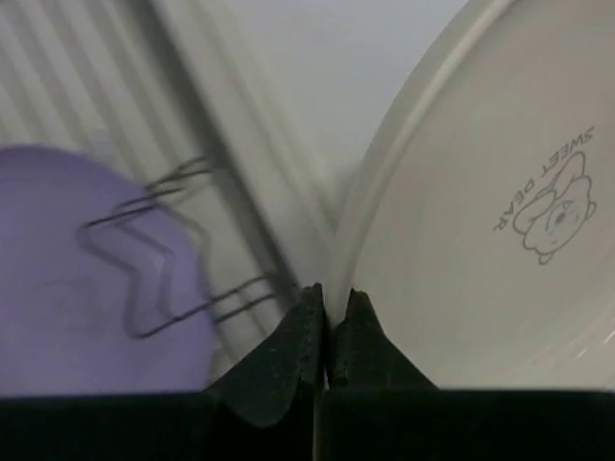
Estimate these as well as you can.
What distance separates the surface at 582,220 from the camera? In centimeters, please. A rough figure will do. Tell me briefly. The range from the camera to the surface at 582,220 is 18 cm.
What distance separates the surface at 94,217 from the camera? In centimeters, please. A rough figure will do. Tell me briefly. The range from the camera to the surface at 94,217 is 38 cm.
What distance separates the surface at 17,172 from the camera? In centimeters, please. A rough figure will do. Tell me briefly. The range from the camera to the surface at 17,172 is 35 cm.
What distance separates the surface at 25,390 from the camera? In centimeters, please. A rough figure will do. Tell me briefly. The range from the camera to the surface at 25,390 is 32 cm.
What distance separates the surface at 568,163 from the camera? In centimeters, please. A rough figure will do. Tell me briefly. The range from the camera to the surface at 568,163 is 17 cm.
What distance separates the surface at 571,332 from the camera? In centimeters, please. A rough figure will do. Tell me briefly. The range from the camera to the surface at 571,332 is 21 cm.
